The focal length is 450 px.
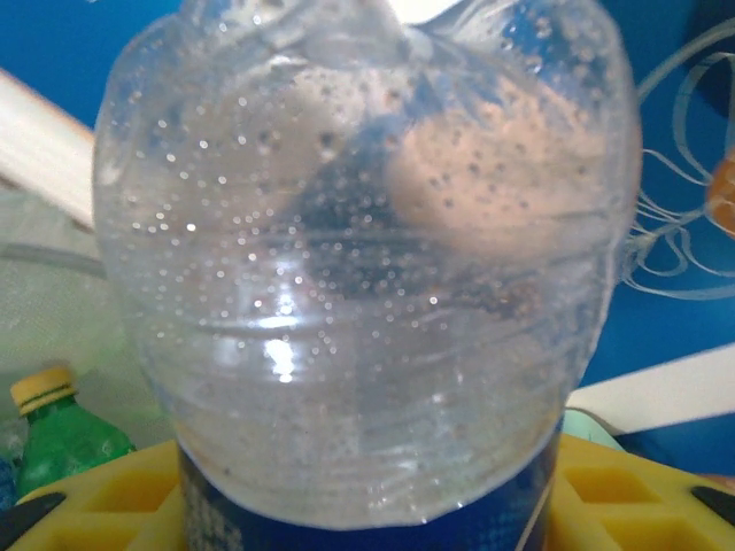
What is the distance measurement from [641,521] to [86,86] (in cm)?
46.6

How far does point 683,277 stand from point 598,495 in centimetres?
41.4

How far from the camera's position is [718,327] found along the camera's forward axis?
438mm

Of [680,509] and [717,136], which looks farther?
[717,136]

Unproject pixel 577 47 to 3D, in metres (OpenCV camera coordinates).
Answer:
(0.100, -0.108, 0.213)

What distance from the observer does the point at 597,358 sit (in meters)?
0.507

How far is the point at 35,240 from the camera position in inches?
7.72

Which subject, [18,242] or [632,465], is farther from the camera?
[18,242]

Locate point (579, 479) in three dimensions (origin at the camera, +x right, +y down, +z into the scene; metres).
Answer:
(0.033, 0.032, 0.071)

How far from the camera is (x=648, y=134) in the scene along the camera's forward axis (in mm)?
319

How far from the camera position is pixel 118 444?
0.280 m

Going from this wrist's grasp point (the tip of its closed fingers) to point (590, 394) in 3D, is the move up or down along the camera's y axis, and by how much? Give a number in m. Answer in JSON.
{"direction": "down", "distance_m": 0.114}

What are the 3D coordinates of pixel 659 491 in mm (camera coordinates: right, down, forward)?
(41, 30, 63)

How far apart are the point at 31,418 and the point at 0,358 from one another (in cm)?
4.3

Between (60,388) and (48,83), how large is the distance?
27.2 cm

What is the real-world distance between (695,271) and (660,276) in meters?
0.026

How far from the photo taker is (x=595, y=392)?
55.3cm

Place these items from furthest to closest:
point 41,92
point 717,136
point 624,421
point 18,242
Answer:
point 624,421, point 41,92, point 717,136, point 18,242

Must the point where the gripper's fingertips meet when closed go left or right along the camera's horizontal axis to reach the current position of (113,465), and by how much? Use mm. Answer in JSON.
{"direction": "left", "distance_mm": 43}

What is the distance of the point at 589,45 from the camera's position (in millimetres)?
213

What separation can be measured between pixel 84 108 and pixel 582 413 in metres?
0.651

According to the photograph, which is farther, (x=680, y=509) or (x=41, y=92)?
(x=41, y=92)

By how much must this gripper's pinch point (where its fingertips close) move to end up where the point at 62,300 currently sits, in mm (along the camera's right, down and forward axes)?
(-146, -23, 118)

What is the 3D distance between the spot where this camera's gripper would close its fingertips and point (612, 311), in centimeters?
43.2

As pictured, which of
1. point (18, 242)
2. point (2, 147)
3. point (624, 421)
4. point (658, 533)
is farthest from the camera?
point (624, 421)

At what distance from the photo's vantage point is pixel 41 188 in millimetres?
483

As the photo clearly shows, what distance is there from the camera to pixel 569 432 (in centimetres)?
56.6
